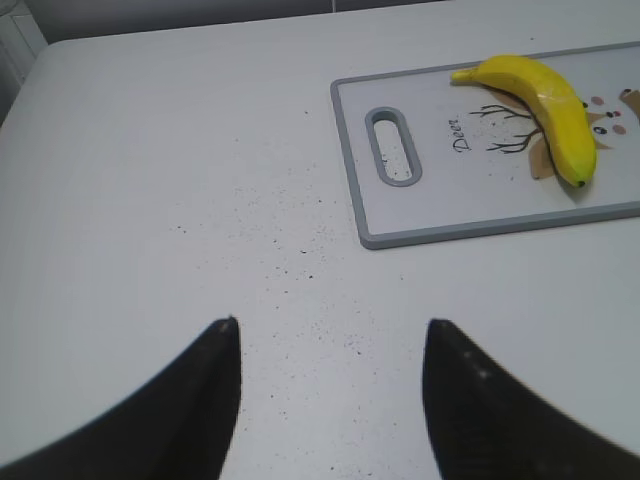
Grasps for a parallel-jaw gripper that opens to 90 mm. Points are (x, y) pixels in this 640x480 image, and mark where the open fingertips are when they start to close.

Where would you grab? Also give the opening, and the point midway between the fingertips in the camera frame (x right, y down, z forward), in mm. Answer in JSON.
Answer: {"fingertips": [[510, 124], [583, 99]], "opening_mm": 80, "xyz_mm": [213, -107, 469]}

